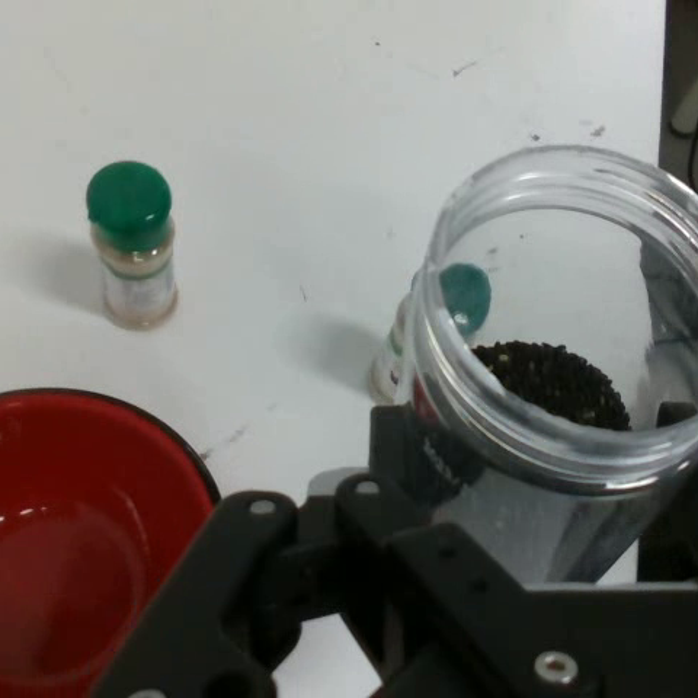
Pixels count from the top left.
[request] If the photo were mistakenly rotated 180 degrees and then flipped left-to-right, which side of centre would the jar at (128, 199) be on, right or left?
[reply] Left
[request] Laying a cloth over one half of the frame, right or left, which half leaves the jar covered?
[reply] Left
